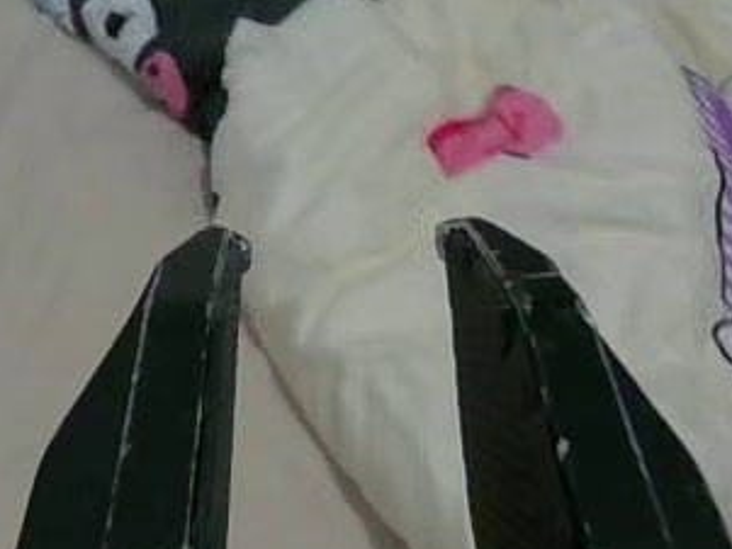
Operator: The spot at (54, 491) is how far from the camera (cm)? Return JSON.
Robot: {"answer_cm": 7.3}
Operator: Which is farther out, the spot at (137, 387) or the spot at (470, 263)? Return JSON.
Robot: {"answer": "spot at (470, 263)"}
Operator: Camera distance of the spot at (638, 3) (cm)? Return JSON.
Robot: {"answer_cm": 59.9}
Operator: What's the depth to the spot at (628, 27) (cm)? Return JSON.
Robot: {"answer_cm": 57.6}
